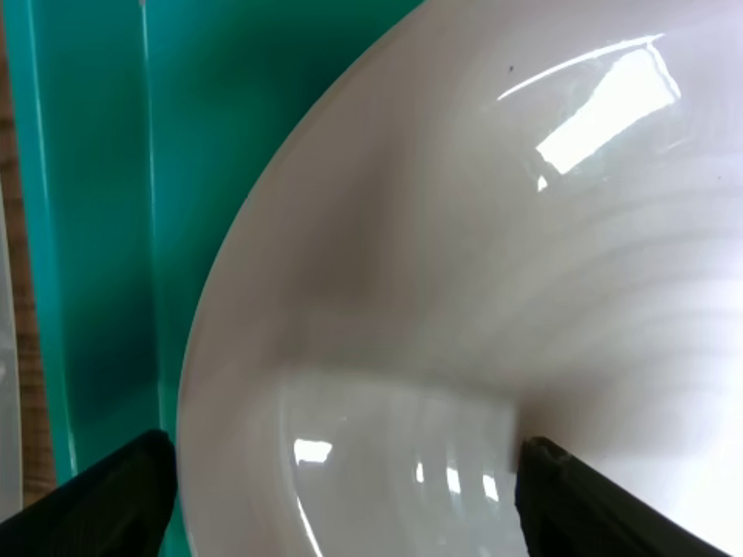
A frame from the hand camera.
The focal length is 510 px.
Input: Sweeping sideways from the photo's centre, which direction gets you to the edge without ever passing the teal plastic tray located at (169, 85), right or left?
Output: Right
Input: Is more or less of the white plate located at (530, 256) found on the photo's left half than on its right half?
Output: Less
